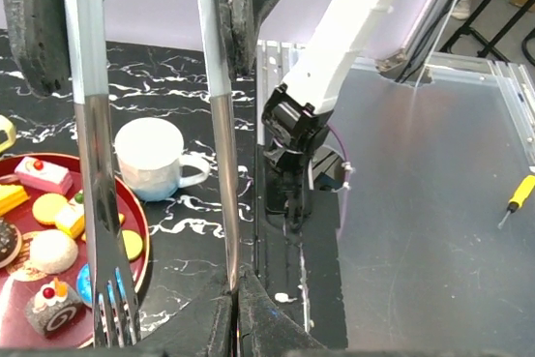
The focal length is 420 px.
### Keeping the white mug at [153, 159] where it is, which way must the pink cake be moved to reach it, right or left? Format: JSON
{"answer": "right"}

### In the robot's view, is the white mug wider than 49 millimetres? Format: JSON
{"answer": true}

